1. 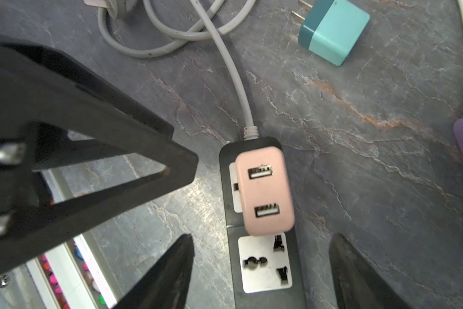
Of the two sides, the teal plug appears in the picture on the right.
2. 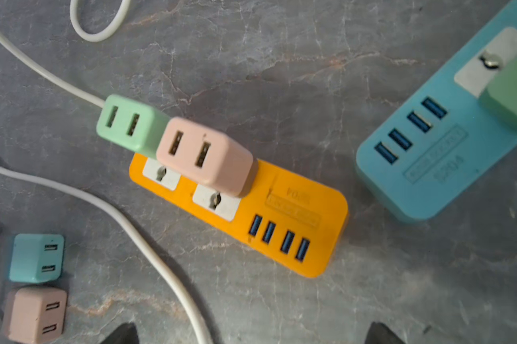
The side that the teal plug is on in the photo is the left.
